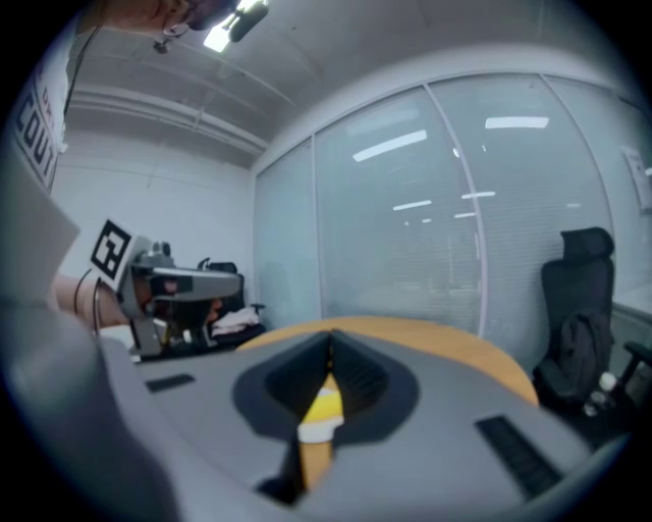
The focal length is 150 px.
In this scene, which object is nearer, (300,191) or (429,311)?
(429,311)

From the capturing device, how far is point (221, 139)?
1.422m

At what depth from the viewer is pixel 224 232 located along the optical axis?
1734 millimetres

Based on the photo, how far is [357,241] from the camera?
1.029m

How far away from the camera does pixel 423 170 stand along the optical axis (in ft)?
2.495

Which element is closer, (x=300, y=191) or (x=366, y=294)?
(x=366, y=294)

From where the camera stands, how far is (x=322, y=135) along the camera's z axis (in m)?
1.212

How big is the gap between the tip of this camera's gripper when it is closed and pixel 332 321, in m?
0.854

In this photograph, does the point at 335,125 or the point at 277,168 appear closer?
the point at 335,125

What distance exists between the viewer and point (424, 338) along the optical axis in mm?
551

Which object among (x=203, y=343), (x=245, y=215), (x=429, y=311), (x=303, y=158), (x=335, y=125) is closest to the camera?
(x=429, y=311)

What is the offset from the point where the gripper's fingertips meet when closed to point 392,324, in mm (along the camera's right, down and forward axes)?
(351, 308, 654)

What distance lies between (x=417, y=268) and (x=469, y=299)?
0.334 meters

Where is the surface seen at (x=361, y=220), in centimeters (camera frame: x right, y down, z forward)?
(21.5, -25.3, 101.0)

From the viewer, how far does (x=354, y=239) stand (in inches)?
41.05

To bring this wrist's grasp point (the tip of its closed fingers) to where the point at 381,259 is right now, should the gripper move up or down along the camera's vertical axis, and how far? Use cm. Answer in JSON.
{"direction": "up", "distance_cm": 4.5}

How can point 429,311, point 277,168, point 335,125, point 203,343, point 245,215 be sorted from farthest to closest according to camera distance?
point 245,215 → point 277,168 → point 335,125 → point 203,343 → point 429,311

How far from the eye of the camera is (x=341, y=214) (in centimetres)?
109.9

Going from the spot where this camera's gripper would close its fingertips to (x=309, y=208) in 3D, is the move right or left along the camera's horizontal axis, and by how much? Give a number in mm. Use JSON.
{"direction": "left", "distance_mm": 167}

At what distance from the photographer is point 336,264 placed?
1124 millimetres

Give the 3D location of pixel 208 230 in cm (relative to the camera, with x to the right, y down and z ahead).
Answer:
(-147.7, -33.3, 158.0)

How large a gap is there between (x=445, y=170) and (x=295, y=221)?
1215 mm

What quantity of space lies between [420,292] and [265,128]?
2888 mm

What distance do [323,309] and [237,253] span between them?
1403 mm

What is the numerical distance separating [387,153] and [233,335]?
76.68 inches

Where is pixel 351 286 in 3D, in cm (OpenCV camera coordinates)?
(15.8, 20.1, 105.0)

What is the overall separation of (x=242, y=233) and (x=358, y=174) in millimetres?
1673
